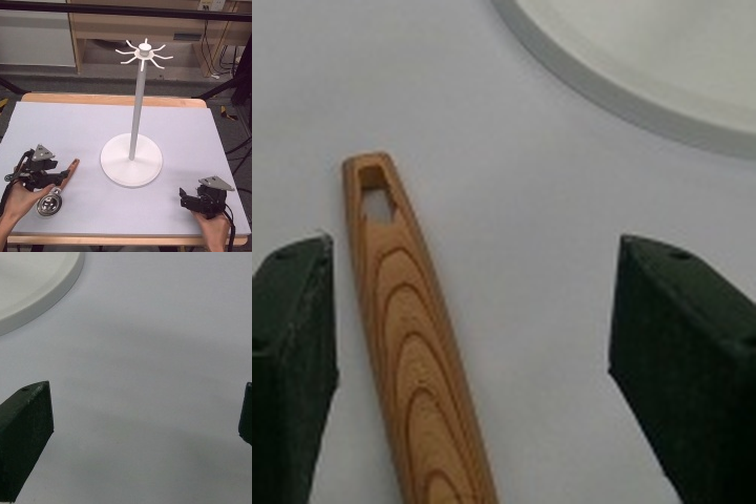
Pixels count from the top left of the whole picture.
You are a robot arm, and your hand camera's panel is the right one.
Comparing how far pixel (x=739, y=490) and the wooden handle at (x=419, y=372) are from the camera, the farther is the wooden handle at (x=419, y=372).
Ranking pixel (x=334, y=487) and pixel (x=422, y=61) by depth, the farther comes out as pixel (x=422, y=61).
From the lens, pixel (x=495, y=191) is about 21.0 cm away.
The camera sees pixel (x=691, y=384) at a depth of 8.4 cm.
